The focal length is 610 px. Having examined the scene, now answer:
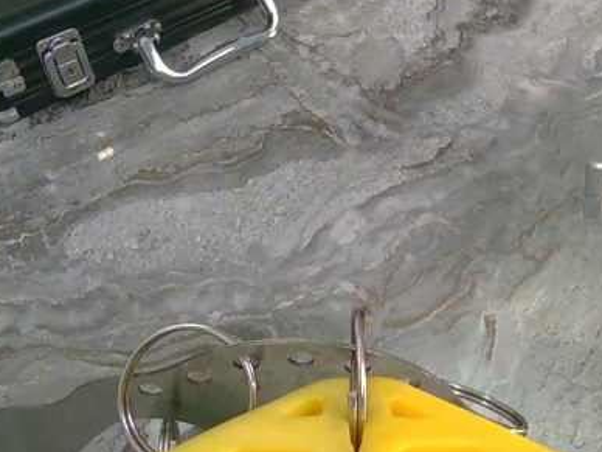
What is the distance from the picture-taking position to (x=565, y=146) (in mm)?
355

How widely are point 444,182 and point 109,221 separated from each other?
18.7 cm

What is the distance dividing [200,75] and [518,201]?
224 mm

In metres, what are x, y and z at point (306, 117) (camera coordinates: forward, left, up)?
(0.383, -0.004, 0.069)

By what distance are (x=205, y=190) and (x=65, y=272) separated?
3.31 inches

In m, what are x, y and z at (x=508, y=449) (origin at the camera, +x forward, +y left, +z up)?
(0.069, -0.024, -0.026)

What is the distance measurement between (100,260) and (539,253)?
226mm

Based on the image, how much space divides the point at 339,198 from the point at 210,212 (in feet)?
0.234

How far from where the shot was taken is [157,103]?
1.310 feet

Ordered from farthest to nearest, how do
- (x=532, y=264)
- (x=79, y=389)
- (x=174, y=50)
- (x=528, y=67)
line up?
1. (x=174, y=50)
2. (x=528, y=67)
3. (x=532, y=264)
4. (x=79, y=389)

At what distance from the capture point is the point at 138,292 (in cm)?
30.9

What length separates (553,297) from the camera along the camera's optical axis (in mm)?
292

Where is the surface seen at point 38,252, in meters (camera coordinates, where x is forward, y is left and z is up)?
(0.328, 0.137, -0.013)

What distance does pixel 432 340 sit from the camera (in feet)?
0.925

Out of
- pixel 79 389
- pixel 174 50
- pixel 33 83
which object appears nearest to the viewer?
pixel 79 389

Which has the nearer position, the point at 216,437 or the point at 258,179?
the point at 216,437

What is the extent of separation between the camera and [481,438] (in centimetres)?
7.2

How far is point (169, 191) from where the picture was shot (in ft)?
1.147

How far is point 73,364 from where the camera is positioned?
28.7cm

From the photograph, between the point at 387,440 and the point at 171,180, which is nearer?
the point at 387,440

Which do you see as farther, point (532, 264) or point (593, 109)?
point (593, 109)

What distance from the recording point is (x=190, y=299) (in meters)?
0.305

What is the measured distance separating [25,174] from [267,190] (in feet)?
0.469
